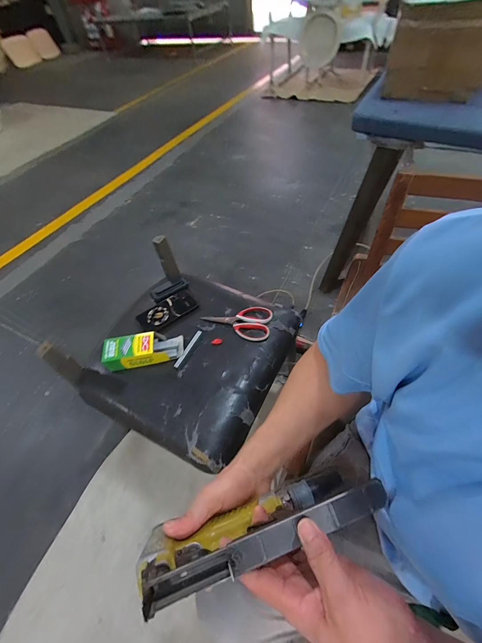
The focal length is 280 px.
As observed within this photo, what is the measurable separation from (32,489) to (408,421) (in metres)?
1.292

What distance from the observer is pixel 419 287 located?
7.27 inches

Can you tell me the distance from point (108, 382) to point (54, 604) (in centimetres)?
67.8

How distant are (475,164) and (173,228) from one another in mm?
1546

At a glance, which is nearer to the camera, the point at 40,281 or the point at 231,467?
the point at 231,467

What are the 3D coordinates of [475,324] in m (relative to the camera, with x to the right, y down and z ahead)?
(0.137, 0.002, 0.161)

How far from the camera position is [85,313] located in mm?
1460

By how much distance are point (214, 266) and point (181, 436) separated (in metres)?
1.065

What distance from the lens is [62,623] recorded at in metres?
0.743

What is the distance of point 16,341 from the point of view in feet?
4.428

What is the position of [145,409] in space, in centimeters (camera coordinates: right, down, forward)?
(-21.7, 19.9, 62.5)

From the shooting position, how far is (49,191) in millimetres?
2255

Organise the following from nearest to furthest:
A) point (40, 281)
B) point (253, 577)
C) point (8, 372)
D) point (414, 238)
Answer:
1. point (414, 238)
2. point (253, 577)
3. point (8, 372)
4. point (40, 281)

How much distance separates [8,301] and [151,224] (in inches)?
35.94

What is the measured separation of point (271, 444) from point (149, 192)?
2.070m

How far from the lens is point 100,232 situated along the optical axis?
5.952ft

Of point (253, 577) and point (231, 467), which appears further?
point (231, 467)

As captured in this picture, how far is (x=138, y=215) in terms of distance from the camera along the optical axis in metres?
1.838

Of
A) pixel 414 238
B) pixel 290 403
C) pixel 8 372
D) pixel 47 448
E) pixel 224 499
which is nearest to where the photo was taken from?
pixel 414 238

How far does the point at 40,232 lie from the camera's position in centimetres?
185.3

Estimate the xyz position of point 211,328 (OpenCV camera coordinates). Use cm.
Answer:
(-7.8, 1.8, 72.6)

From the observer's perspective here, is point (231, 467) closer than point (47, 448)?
Yes

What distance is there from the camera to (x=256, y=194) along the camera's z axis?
1.958 metres
